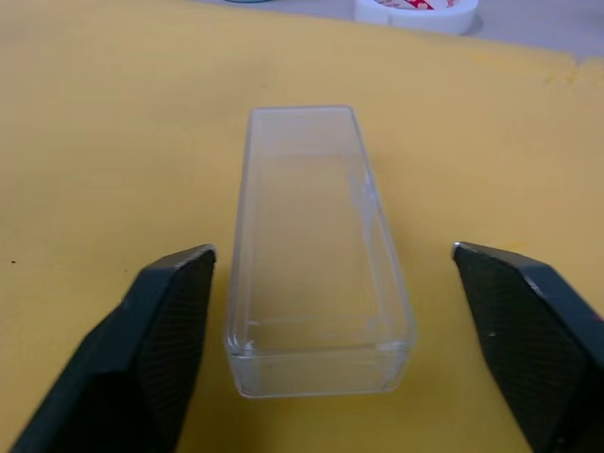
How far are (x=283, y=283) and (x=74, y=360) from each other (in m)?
0.05

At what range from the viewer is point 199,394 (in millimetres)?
78

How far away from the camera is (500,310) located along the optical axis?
77mm

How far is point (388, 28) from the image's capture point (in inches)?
9.48

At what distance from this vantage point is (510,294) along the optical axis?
0.07 metres

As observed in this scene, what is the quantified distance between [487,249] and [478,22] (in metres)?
0.28

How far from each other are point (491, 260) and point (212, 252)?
67mm

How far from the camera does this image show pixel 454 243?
0.324ft

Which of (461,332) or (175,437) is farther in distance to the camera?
(461,332)

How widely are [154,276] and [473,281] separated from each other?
71 millimetres

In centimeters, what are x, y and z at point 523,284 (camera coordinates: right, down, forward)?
(4.1, 1.1, 7.0)

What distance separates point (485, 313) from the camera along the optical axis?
83 millimetres

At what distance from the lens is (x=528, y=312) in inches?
2.69

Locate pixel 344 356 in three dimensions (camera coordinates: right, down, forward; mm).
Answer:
(8, 27, 77)

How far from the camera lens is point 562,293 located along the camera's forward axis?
0.07m

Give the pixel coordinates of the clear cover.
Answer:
[317, 255]
